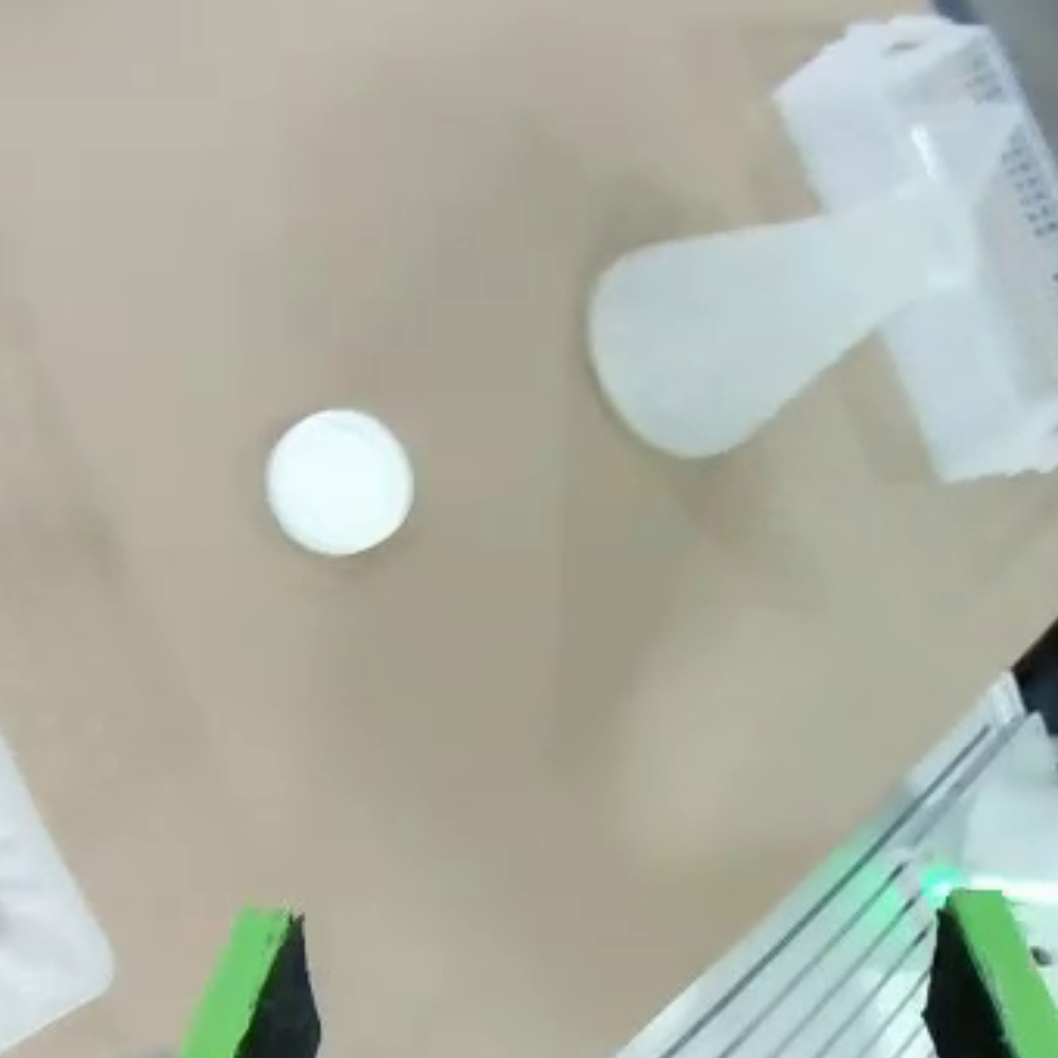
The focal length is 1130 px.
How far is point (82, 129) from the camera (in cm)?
35.2
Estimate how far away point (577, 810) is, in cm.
45.6
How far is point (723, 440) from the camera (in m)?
0.525
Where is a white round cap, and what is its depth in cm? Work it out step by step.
Location: (340, 474)
Edges: (340, 409), (340, 555)
Size in the image = 555 - 409 = 146 px
Real size ≈ 5.5 cm
Depth = focal length × real size / size in the image = 1130 × 5.5 / 146 = 42.6 cm
